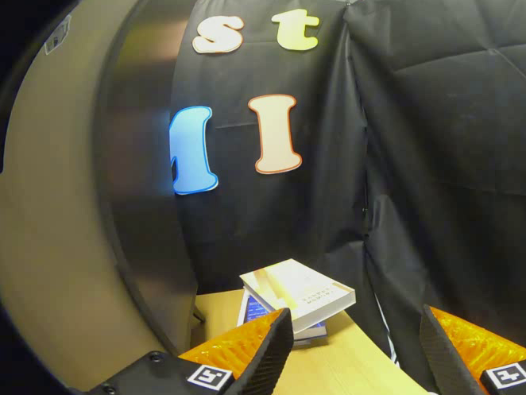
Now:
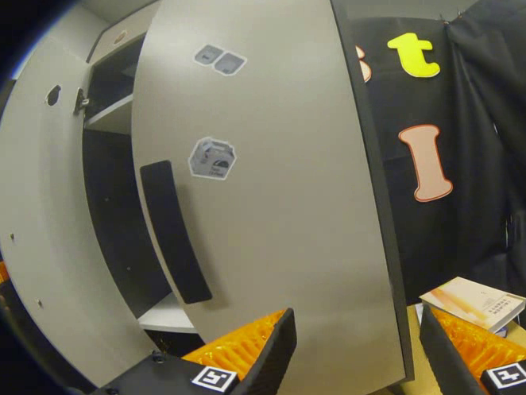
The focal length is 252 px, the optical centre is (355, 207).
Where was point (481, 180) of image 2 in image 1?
[339, 156]
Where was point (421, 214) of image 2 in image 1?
[261, 188]
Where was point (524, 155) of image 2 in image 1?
[385, 131]
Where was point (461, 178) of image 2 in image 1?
[317, 154]
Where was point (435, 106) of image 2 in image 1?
[301, 79]
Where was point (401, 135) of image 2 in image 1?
[251, 103]
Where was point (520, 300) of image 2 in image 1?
[346, 291]
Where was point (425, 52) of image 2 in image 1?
[308, 28]
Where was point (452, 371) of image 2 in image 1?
on the gripper
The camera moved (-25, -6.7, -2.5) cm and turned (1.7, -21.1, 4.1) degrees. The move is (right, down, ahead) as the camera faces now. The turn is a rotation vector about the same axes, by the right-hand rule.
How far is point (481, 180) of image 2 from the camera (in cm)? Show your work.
Match in image 1: (339, 156)
Lens distortion: too large to triangulate
Depth by eye: about 92.5 cm
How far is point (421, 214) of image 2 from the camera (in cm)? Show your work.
Match in image 1: (261, 188)
Lens distortion: too large to triangulate
Depth by eye: about 88.5 cm
